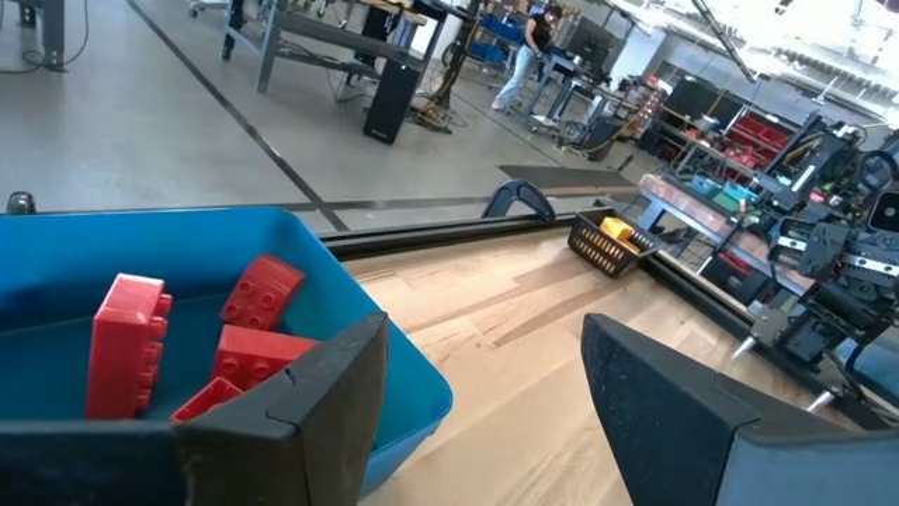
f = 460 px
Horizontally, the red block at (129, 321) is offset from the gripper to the left.
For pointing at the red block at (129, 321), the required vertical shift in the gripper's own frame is down.
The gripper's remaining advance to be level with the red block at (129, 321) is 7 cm.
